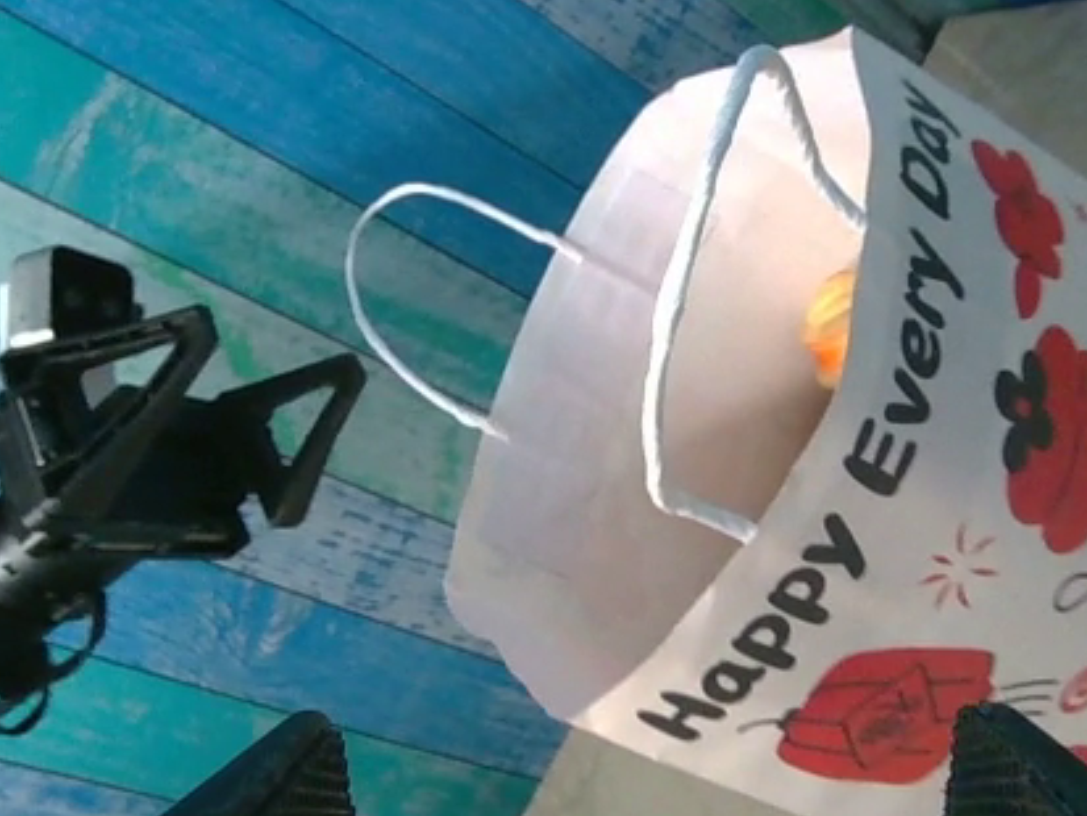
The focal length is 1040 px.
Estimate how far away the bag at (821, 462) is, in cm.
26.6
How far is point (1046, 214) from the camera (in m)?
0.277
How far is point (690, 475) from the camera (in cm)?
40.5
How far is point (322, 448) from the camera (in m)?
0.427
